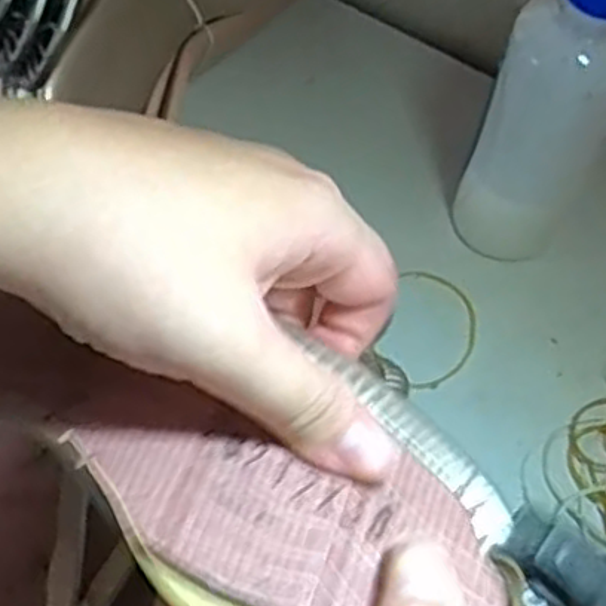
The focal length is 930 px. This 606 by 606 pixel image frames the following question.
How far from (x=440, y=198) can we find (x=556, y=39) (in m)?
0.147

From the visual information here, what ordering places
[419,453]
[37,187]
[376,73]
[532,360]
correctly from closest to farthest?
[37,187], [419,453], [532,360], [376,73]

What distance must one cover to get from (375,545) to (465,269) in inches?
11.18

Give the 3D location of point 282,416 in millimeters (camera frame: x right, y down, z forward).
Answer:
(-5, 28, 232)

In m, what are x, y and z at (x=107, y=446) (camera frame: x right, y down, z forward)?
(-0.051, 0.037, 0.240)

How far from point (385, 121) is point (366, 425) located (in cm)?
33.8

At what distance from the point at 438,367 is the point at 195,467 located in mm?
251

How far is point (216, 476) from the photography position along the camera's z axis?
0.237 metres

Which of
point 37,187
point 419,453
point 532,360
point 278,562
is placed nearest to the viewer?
point 37,187

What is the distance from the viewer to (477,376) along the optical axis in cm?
46.9

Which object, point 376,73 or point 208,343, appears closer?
point 208,343

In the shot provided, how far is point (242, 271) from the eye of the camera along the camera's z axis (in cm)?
21.7

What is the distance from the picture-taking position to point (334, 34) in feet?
1.895

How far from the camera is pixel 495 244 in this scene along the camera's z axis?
495mm

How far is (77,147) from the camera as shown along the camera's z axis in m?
0.207

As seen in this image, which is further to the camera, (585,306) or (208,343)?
(585,306)

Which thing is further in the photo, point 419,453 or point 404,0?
point 404,0

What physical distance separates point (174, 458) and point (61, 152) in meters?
0.083

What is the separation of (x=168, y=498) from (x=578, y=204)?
34.8cm

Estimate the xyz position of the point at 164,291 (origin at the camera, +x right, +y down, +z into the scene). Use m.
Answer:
(-0.031, -0.002, 0.207)

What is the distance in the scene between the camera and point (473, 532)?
0.241 metres

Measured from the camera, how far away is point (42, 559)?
0.990 feet

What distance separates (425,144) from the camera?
544 mm
